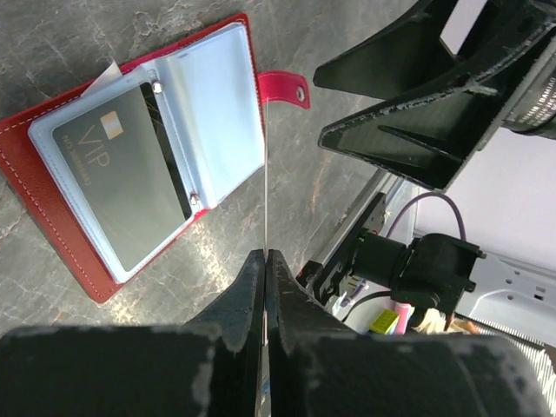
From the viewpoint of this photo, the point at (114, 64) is 0.17 meters away.
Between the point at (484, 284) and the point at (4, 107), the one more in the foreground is the point at (4, 107).
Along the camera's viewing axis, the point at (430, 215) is 0.77 meters out.
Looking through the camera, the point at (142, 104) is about 0.18 meters away.
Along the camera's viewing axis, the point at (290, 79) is 0.25 meters out.
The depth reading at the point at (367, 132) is 0.22 meters.
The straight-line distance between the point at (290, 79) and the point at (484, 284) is 0.32 meters.
